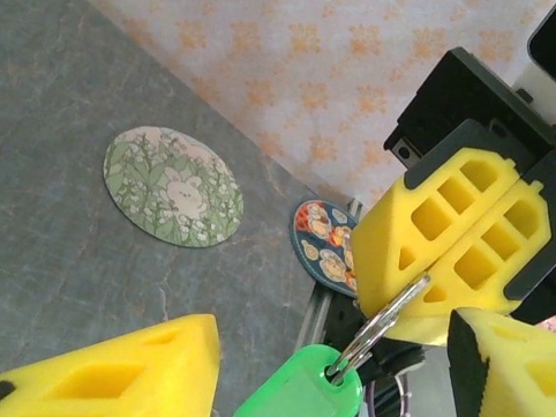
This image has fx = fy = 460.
1. How do I reposition the tool tip sideways and up or down so it's aimed at the green-headed key at (x=300, y=396)? In centimeters, please. Number only. Positive means right and up.
[-0.8, -2.3]
